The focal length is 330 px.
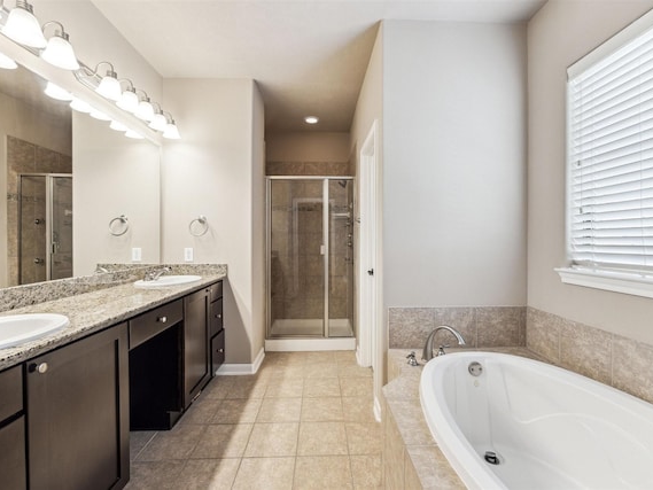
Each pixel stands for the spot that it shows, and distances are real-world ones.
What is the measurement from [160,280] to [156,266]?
0.98 ft

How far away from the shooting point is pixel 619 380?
1390 mm

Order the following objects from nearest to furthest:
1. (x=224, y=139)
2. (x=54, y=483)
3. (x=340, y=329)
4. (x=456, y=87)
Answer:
(x=54, y=483)
(x=456, y=87)
(x=224, y=139)
(x=340, y=329)

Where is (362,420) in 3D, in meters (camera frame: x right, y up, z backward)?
(0.23, -1.15, -2.13)

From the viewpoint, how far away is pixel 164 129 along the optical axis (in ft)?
8.57

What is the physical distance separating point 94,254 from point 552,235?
9.11ft

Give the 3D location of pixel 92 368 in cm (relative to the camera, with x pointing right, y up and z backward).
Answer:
(-92, -49, -128)

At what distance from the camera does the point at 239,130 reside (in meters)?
2.86

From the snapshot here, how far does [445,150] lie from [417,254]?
0.66m

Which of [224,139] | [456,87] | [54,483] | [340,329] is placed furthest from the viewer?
[340,329]

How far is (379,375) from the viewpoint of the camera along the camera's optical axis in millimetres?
2089

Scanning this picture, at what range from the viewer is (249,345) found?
288 centimetres

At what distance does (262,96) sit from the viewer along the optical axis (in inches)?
128

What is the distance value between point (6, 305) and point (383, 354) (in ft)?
6.30

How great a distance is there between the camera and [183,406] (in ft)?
6.82

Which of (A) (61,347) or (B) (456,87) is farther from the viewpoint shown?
(B) (456,87)

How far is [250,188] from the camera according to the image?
9.43 feet

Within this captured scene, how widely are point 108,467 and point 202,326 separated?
3.48 ft

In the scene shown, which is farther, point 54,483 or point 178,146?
point 178,146

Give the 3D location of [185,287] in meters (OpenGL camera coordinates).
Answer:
(-0.95, -0.29, -2.21)

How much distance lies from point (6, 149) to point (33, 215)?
311 millimetres

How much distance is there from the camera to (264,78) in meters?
2.88

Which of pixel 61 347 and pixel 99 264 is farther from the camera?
pixel 99 264
